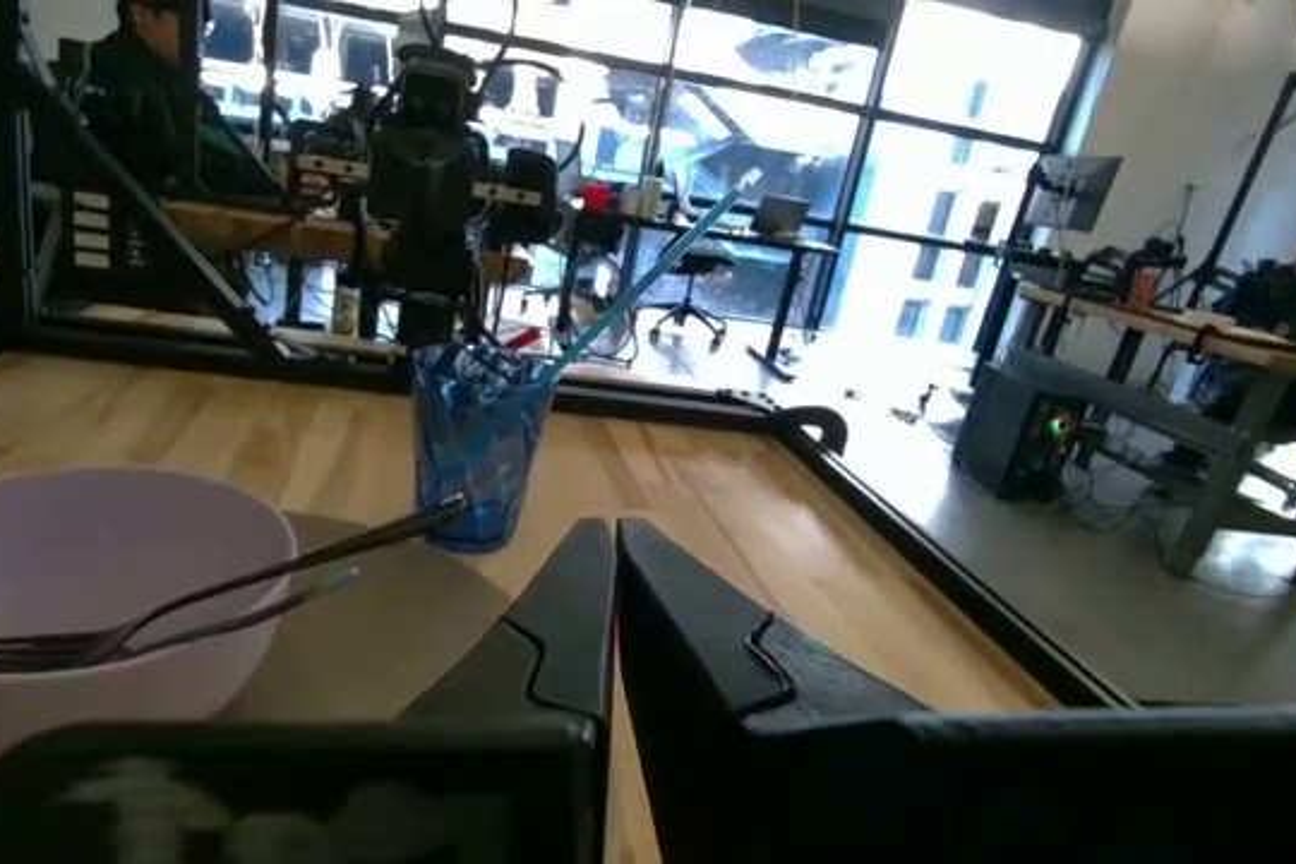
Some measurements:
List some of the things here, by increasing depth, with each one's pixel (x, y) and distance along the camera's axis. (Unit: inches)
- blue plastic cup: [478, 411], 17.4 in
- black computer tower: [1016, 440], 122.3 in
- computer monitor: [1071, 193], 140.6 in
- laptop: [774, 217], 167.4 in

